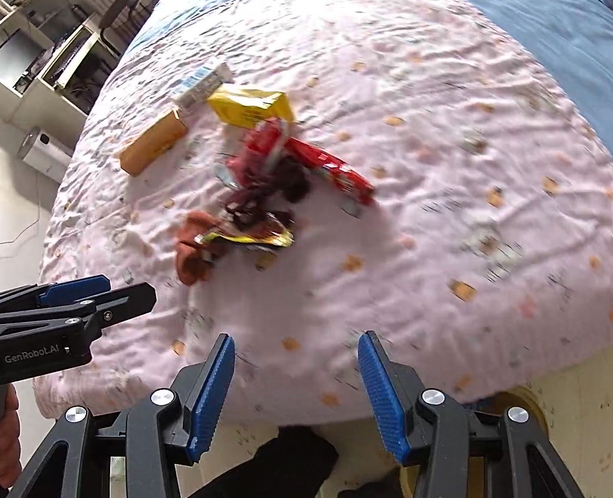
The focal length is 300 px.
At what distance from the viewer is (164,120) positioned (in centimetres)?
41.7

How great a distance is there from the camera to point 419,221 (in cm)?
27.6

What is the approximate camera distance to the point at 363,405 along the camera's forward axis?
25.5 cm

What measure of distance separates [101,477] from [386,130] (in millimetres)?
368

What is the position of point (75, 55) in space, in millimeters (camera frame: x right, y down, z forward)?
(-1270, -1123, 1064)

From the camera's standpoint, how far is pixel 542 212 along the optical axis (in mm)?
233

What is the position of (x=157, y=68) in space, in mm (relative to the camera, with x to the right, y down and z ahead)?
(-373, -471, 611)

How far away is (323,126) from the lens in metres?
0.36

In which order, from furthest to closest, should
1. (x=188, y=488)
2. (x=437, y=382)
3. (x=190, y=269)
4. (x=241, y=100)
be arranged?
(x=188, y=488) → (x=241, y=100) → (x=190, y=269) → (x=437, y=382)

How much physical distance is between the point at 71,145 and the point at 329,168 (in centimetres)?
179.7

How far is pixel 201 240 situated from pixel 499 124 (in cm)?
35.1

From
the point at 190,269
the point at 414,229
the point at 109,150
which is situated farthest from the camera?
the point at 109,150

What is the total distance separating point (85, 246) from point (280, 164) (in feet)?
1.25

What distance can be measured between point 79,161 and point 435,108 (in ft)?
2.51

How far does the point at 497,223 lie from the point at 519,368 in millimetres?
142

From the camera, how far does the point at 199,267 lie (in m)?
0.32

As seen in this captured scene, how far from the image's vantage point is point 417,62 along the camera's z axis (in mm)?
344

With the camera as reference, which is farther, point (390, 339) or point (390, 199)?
point (390, 199)

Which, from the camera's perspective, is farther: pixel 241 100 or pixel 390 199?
pixel 241 100

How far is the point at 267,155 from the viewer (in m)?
0.33

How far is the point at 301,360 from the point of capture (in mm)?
268

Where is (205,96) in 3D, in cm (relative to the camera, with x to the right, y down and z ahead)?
(-17.0, -26.6, 45.6)

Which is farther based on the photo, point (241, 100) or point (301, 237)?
point (241, 100)
